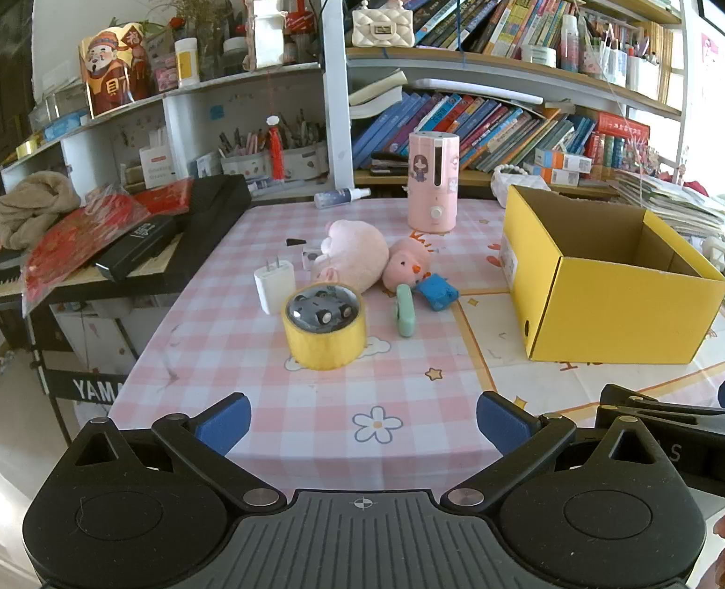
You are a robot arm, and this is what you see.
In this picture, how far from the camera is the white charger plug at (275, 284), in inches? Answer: 15.4 in.
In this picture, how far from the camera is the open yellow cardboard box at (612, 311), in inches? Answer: 10.6 in.
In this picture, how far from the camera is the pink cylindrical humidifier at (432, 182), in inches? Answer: 20.8 in.
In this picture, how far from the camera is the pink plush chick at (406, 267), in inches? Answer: 16.1 in.
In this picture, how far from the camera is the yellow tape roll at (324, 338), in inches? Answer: 12.2 in.
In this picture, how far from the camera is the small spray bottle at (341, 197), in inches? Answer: 27.5 in.
